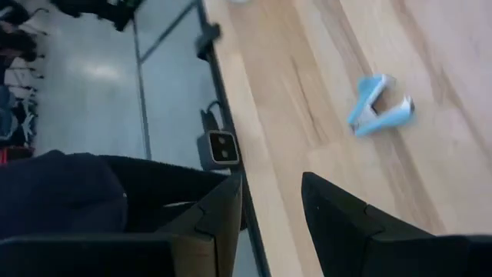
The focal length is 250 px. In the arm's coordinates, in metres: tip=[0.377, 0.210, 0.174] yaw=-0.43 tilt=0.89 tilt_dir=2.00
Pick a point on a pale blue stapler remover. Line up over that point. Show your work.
Pale blue stapler remover: pixel (366, 121)
Spot straight below the gripper: (381, 182)
Error right in the image ~ -0.004 m
Error up in the image ~ 0.053 m
Image right, in the arm's axes = (cos(yaw), sin(yaw)) = (cos(-0.43), sin(-0.43)) = (0.909, -0.417)
Image up, in the arm's axes = (-sin(yaw), cos(yaw)) = (0.417, 0.909)
Move = error right * image right + error up * image up = -0.004 * (0.909, -0.417) + 0.053 * (0.417, 0.909) = (0.018, 0.050) m
Goal = tip + move = (0.377, 0.210) + (0.018, 0.050) = (0.395, 0.260) m
Length of the move = sqrt(0.018**2 + 0.050**2) = 0.053 m
Lined up before the move (within 0.02 m)? 0.053 >= 0.02, so no
